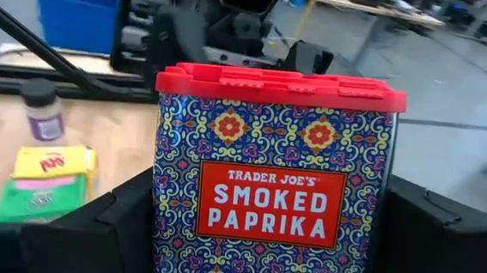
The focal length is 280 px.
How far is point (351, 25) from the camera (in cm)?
423.1
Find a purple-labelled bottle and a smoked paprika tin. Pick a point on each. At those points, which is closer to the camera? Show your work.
Purple-labelled bottle: pixel (39, 89), depth ≈ 39.7 cm
Smoked paprika tin: pixel (275, 138), depth ≈ 6.7 cm
Compare the depths: 6.7 < 39.7
Closer: smoked paprika tin
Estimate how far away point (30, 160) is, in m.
0.292
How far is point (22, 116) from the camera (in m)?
0.493
